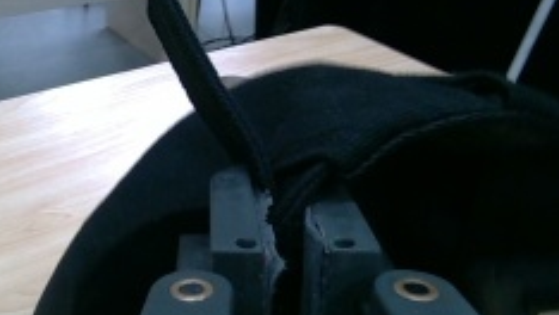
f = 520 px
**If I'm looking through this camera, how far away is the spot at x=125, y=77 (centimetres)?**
Approximately 54.2cm

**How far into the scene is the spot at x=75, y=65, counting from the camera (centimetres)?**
Approximately 175.3cm

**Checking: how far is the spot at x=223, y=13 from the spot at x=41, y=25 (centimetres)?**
Approximately 76.5cm

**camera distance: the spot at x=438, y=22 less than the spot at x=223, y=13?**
Yes

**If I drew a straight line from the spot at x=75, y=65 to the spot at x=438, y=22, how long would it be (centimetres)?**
Approximately 120.2cm

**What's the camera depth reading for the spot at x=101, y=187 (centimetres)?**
Approximately 38.7cm

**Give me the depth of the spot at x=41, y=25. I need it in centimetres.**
Approximately 201.1cm

